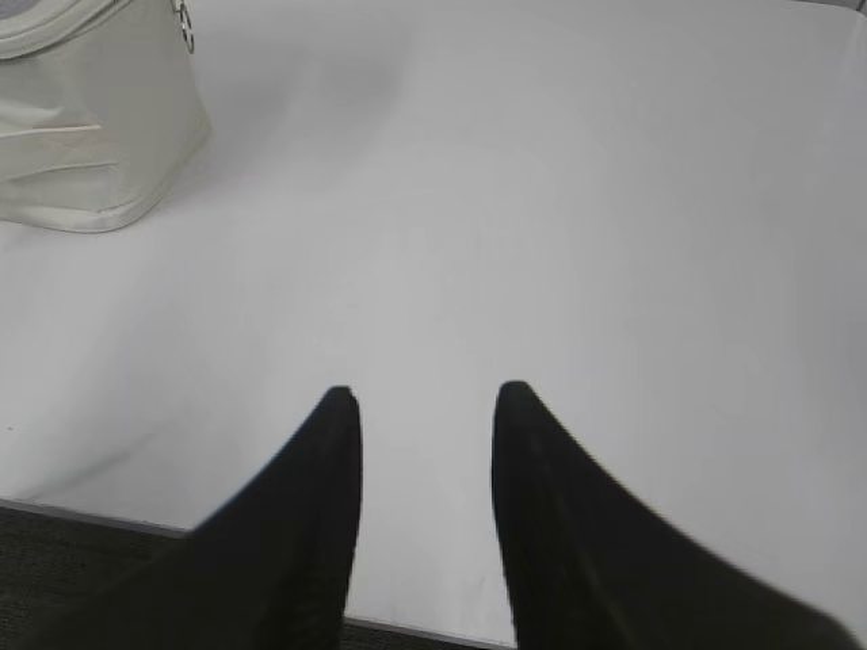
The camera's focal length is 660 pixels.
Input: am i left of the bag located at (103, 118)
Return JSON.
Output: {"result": false}
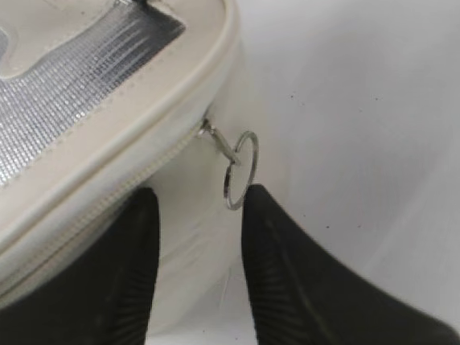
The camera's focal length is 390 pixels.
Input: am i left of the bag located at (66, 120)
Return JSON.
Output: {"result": false}
